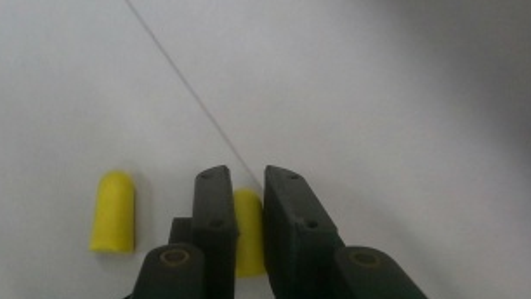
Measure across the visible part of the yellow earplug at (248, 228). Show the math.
Physical size ~ 2.2 cm
Edges: (248, 190), (250, 275)
Size in pixels = sqrt((250 - 248)**2 + (275 - 190)**2) = 85 px
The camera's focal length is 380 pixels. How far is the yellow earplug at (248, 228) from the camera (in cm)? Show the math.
Distance = focal length * physical size / size in pixels = 380 * 2.2 / 85 = 9.8 cm
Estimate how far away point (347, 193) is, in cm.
11.8
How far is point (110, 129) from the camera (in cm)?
12.6
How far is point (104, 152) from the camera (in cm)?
12.5
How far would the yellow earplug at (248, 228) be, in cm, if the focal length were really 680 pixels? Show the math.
Distance = focal length * physical size / size in pixels = 680 * 2.2 / 85 = 17.6 cm
